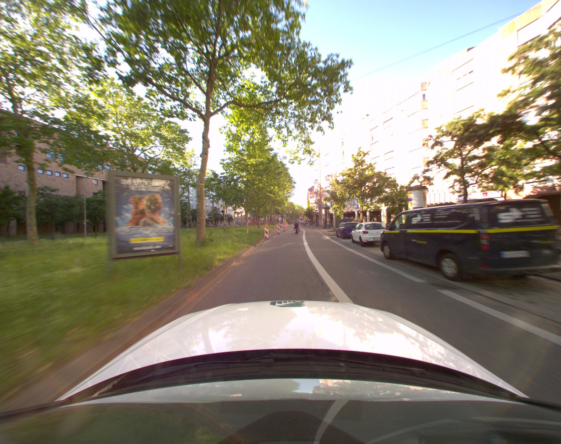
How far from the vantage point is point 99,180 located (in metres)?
48.2

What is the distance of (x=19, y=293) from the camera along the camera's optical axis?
140 inches

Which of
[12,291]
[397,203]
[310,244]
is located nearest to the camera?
[12,291]

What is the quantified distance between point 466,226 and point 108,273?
321 inches

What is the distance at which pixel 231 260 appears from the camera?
762cm

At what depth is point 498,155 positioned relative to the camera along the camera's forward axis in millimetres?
13475

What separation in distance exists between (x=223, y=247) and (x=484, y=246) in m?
8.32

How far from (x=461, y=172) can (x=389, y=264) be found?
484 inches

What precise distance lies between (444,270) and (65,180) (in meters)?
60.8

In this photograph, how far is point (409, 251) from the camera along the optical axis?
6.96 meters

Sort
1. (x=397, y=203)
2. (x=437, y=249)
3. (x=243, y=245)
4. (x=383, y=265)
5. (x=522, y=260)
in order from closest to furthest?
(x=522, y=260) < (x=437, y=249) < (x=383, y=265) < (x=243, y=245) < (x=397, y=203)

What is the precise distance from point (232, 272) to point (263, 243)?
8715 mm

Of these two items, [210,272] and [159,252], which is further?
[210,272]

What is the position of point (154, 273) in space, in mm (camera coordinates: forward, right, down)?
(4787, -2955, 1196)

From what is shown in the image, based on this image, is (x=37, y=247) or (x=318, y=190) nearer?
(x=37, y=247)

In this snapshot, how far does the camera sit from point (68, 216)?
28098mm

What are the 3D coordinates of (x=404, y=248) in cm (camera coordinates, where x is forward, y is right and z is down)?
(729, 415, 95)

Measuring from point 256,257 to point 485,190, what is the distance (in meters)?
23.7

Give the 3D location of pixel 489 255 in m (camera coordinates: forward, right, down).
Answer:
(4.58, 4.48, 0.73)

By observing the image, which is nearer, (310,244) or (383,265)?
(383,265)

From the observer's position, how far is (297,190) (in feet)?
175

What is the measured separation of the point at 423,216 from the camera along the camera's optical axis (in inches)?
250

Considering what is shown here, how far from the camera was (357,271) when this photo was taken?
254 inches
